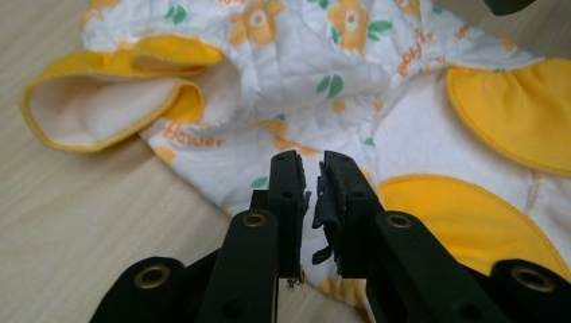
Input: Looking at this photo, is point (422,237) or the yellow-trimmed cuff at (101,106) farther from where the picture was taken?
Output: the yellow-trimmed cuff at (101,106)
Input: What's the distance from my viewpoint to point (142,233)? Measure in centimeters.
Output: approx. 13.0 centimeters
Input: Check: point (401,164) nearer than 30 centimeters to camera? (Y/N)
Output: Y
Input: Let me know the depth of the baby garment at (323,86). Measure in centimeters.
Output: approx. 12.8 centimeters
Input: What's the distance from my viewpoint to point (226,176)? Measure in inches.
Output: approx. 5.3 inches
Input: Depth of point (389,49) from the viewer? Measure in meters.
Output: approx. 0.159 meters
